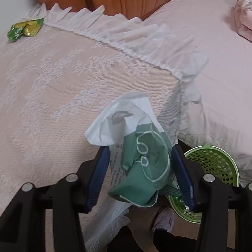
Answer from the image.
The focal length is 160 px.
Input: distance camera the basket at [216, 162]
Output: The camera is 20.6in from the basket at [216, 162].
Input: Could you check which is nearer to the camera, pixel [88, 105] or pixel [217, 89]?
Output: That would be pixel [88, 105].
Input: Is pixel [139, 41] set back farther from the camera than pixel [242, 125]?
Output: No
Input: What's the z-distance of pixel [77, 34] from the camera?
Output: 11.2in, roughly.
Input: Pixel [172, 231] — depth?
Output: Maybe 32.4in.
